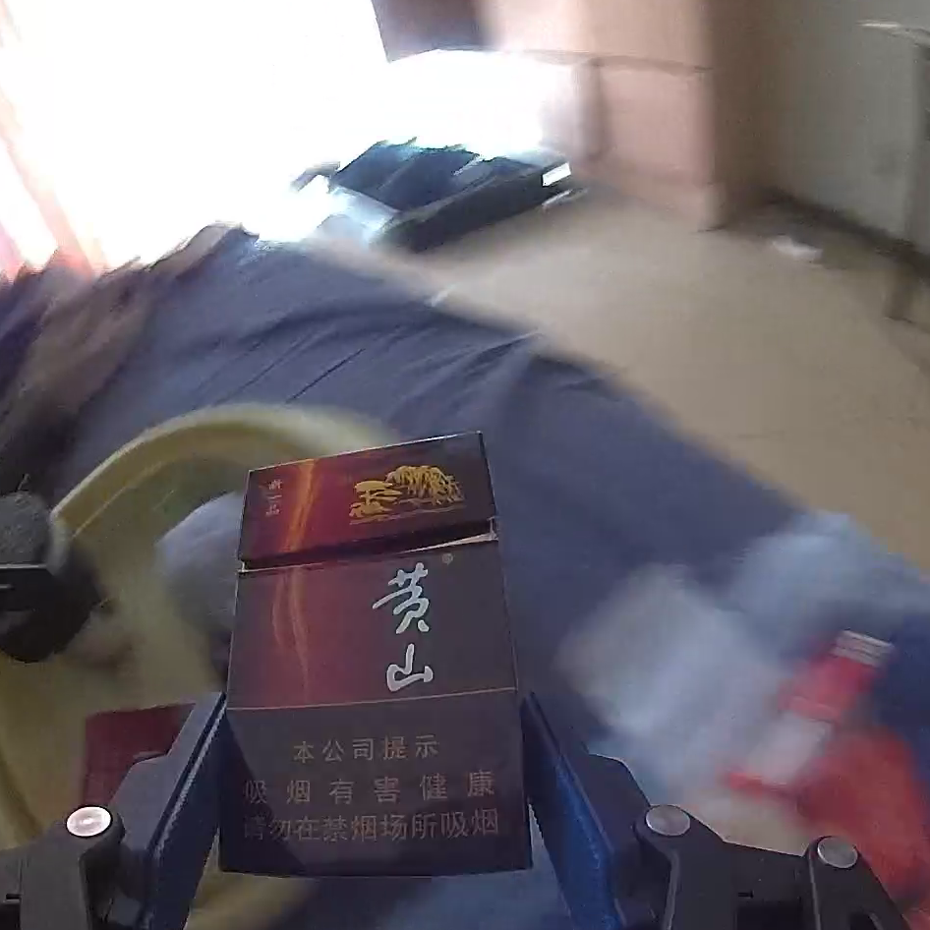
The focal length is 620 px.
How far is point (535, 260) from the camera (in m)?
1.502
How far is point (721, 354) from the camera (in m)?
1.137
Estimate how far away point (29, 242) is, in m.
1.709
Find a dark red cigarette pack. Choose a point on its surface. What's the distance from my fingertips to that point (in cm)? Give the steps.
Where the fingertips would meet: at (378, 719), depth ~ 12.9 cm
Dark red cigarette pack: at (371, 681), depth ~ 10.6 cm
Ahead = object depth - fingertip depth = 10.6 - 12.9 = -2.3 cm
Right of the fingertips ~ -0.1 cm
Down from the fingertips ~ -1.3 cm
Total distance = sqrt(ahead**2 + right**2 + down**2) = sqrt((-2.3)**2 + (-0.1)**2 + (-1.3)**2) = 2.6 cm
